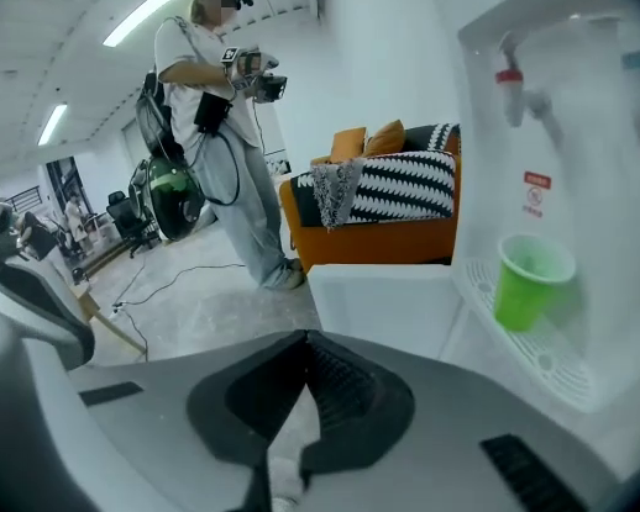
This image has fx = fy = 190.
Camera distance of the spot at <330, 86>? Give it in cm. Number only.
194.9

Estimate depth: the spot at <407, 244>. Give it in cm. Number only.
65.3

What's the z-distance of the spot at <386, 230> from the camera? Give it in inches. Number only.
24.2

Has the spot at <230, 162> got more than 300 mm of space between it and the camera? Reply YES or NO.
YES

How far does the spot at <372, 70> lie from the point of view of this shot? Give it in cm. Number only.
99.6

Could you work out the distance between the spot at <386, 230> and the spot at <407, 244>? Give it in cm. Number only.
11.3

